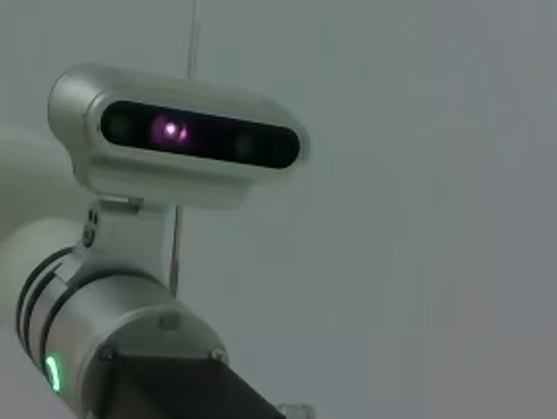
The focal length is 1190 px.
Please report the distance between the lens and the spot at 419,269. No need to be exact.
844 millimetres
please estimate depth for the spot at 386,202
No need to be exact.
834 millimetres
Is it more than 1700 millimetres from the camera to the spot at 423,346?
no
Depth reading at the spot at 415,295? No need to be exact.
846 millimetres
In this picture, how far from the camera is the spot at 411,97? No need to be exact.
829 millimetres
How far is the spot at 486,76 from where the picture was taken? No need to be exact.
839 millimetres
